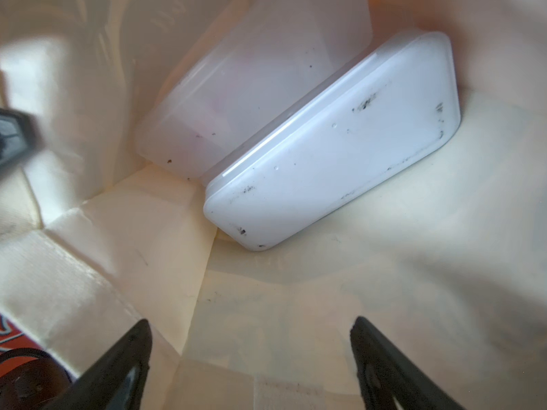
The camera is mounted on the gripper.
Q: Could you tell me how far apart the surface at 8,291 and the surface at 325,236 really are? Answer in a sentence.
A: My estimate is 208 mm.
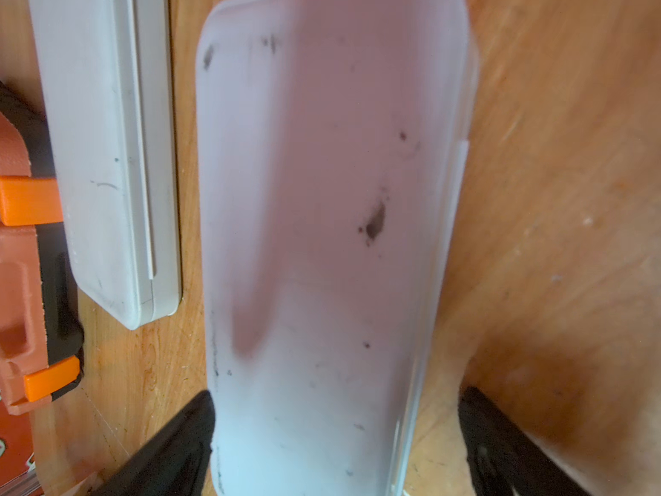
Q: Could you tell me how far apart the surface at 192,142 and the surface at 159,139 really are? Answer in a sentence.
A: My estimate is 16 mm.
